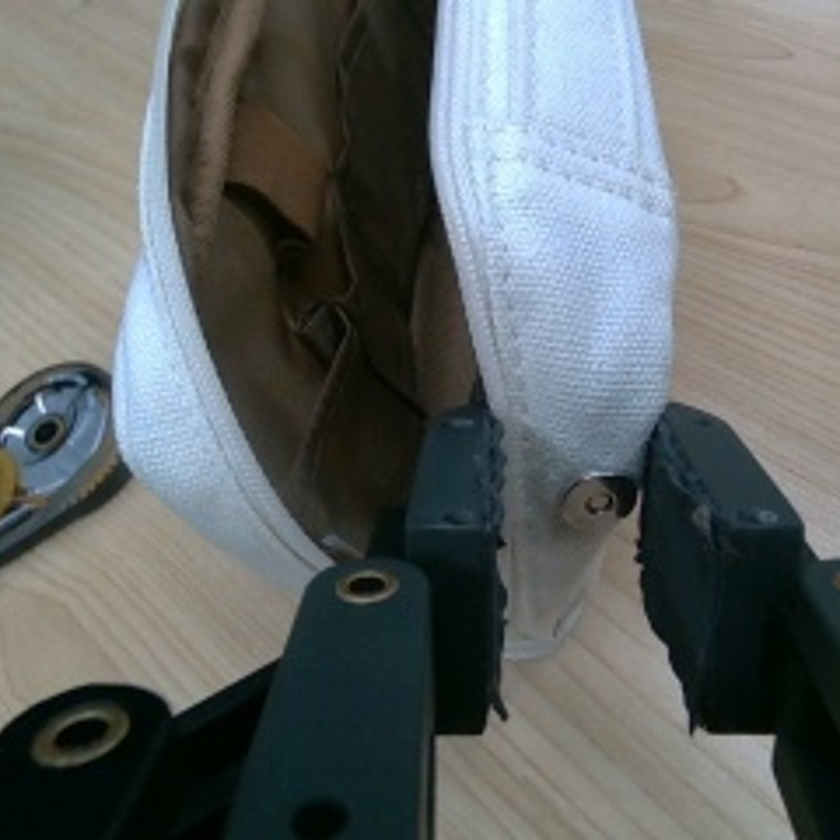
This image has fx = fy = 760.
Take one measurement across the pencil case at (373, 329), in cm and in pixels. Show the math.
Actual size ≈ 6.7 cm
Edge pixels: (120, 329), (670, 329)
Apparent size = 670 - 120 = 550 px
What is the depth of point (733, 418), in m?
0.192
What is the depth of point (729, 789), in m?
0.152
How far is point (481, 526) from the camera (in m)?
0.072
